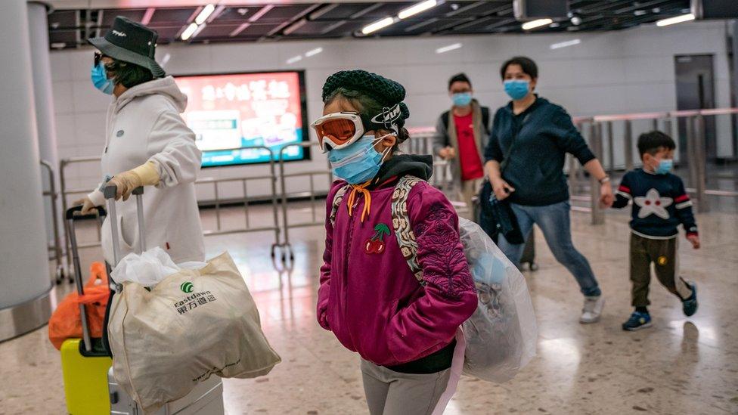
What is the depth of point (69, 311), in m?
3.492
